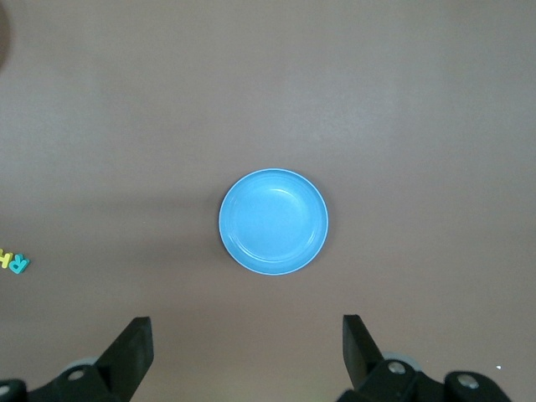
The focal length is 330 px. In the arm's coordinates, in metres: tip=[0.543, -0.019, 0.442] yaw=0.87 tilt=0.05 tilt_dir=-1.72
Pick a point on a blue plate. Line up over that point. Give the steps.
Blue plate: pixel (274, 211)
Spot straight below the gripper: (271, 200)
Error right in the image ≈ 0.005 m
Error up in the image ≈ -0.020 m
Image right, in the arm's axes = (cos(yaw), sin(yaw)) = (cos(0.87), sin(0.87)) = (0.645, 0.764)
Image up, in the arm's axes = (-sin(yaw), cos(yaw)) = (-0.764, 0.645)
Move = error right × image right + error up × image up = 0.005 × (0.645, 0.764) + (-0.020) × (-0.764, 0.645) = (0.019, -0.009) m
Goal = tip + move = (0.543, -0.019) + (0.019, -0.009) = (0.562, -0.028) m
Length of the move = √(0.019² + (-0.009)²) = 0.021 m
Lined up before the move (within 0.02 m)? 0.021 ≥ 0.02, so no
